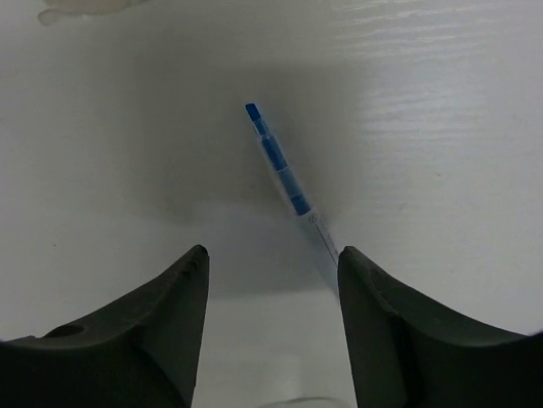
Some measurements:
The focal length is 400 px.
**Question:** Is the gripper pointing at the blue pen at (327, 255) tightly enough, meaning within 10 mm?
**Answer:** No

